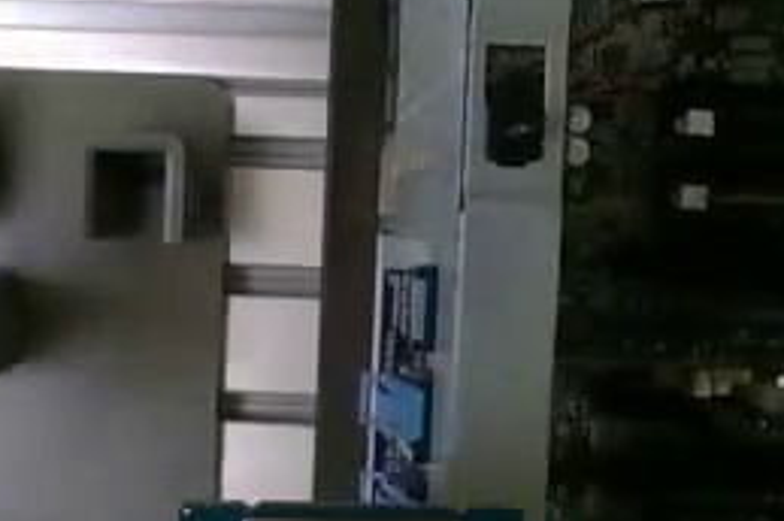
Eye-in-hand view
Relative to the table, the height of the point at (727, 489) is 16 mm.
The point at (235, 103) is 0 mm above the table.
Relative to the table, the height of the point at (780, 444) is 15 mm.
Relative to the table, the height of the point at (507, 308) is 169 mm.
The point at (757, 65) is 17 mm above the table.
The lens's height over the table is 366 mm.
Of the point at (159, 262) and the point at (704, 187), the point at (704, 187) is higher.
